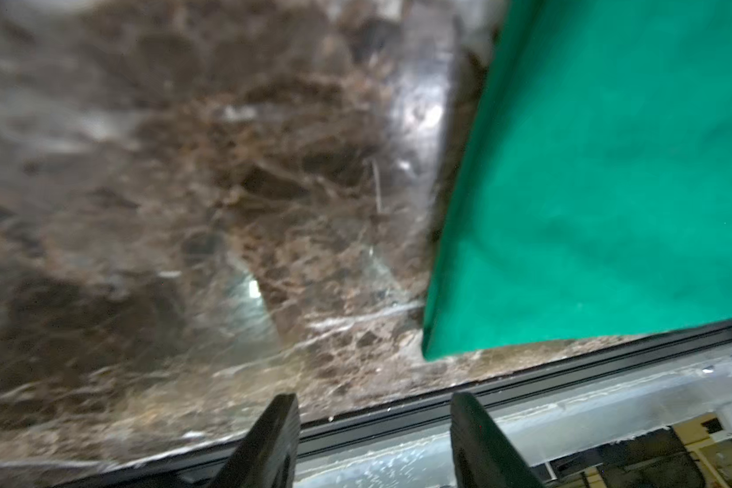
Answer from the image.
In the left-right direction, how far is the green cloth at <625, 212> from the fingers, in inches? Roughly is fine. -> Right 3in.
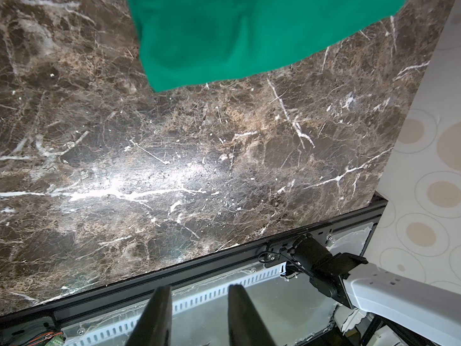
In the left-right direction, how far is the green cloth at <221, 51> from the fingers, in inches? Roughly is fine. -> Right 1in.
